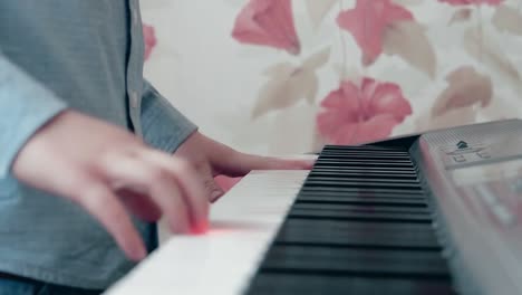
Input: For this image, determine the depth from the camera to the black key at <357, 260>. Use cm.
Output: About 54.4 centimeters.
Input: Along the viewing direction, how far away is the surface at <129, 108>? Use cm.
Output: About 81.0 centimeters.
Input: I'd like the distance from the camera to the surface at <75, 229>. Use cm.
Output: About 74.6 centimeters.
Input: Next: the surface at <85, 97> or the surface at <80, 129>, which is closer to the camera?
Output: The surface at <80, 129>.
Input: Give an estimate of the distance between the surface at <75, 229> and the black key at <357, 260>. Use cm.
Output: About 26.2 centimeters.
